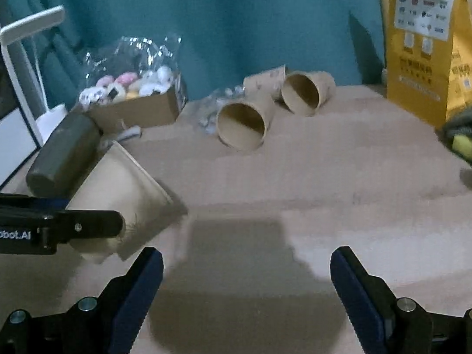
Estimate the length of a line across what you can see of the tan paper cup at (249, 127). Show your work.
Real span ≈ 7.2 cm
Endpoints: (239, 100), (257, 147)
Span in pixels = √((257 - 239)² + (147 - 100)²) = 50 px
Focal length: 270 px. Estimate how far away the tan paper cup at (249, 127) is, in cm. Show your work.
Depth = focal length · real span / span in pixels = 270 · 7.2 / 50 = 38.9 cm
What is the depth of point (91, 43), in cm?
49.3
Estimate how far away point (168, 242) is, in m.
0.262
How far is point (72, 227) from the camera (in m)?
0.137
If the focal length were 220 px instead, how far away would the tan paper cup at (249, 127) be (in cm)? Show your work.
Depth = focal length · real span / span in pixels = 220 · 7.2 / 50 = 31.7 cm
